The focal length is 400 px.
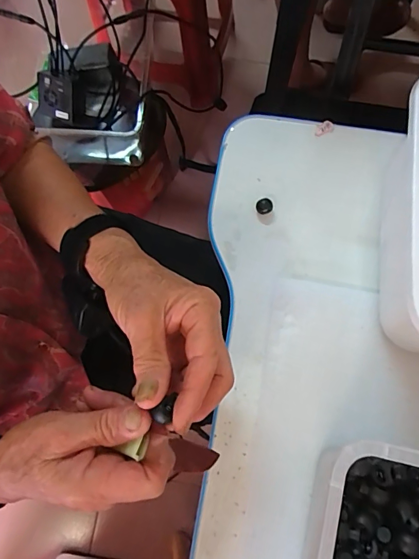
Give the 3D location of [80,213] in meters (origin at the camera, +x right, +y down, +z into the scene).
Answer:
(-0.113, -0.058, 0.350)

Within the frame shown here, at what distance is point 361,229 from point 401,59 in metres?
1.045

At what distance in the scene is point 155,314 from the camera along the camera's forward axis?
0.268 m

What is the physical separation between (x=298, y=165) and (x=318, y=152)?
2.9 cm

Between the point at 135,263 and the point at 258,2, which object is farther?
the point at 258,2

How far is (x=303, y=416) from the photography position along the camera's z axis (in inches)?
15.13

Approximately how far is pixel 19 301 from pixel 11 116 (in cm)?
16.9

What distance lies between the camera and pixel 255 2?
1.366m

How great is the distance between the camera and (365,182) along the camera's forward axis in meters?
0.437

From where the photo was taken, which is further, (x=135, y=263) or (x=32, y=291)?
(x=32, y=291)

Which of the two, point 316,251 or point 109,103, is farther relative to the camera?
point 109,103

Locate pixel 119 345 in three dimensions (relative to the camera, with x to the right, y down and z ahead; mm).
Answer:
(-106, 78, 470)

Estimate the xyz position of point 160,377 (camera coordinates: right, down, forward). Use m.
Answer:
(-0.032, 0.063, 0.257)

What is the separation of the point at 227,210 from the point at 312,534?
0.321 m

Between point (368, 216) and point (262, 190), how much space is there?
0.382 ft

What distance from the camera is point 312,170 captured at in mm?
446

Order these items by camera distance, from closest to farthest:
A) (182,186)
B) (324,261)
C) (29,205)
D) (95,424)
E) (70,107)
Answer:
(95,424), (29,205), (324,261), (70,107), (182,186)

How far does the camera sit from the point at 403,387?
0.379 metres

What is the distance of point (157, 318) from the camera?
26.8 cm

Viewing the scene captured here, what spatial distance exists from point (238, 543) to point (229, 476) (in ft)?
0.191

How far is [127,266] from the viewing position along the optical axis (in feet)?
0.954

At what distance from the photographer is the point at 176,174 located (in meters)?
1.160

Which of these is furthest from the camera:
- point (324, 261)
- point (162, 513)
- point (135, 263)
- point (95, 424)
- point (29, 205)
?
point (162, 513)
